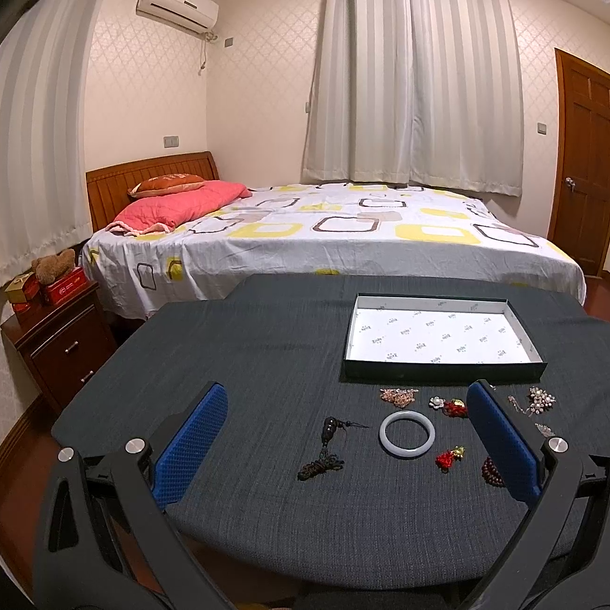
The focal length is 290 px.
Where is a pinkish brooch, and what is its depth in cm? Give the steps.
Position in the image: (398, 395)
Endpoints: (380, 398), (415, 398)
Apparent size = 415 - 380 = 35 px
Physical size: about 4.8 cm
Distance = focal length * physical size / apparent size = 290 * 4.8 / 35 = 39.8 cm
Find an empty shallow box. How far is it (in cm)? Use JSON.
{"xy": [441, 371], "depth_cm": 39.6}
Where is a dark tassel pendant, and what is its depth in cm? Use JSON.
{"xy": [327, 446], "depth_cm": 31.7}
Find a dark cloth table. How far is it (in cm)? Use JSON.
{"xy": [254, 376], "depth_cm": 42.2}
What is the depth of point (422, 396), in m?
0.39
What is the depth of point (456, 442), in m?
0.31
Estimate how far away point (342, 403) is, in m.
0.38
